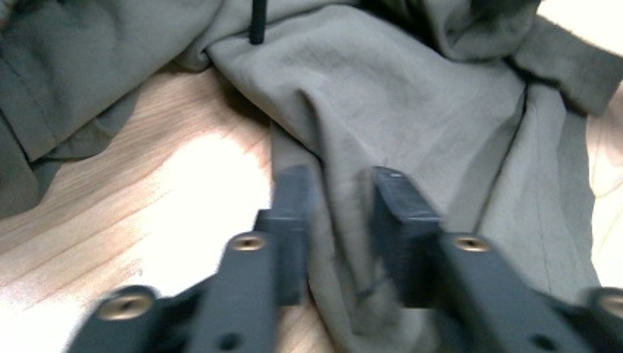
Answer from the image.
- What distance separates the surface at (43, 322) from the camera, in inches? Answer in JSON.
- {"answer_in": 3.4}
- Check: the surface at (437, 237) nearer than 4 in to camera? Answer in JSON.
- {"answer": true}
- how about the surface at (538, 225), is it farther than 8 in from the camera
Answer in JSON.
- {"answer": false}
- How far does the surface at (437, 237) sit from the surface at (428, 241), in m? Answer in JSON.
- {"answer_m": 0.003}
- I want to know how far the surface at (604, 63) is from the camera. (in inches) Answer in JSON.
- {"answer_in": 6.6}
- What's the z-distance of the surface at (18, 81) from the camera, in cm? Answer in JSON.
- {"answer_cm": 9.7}
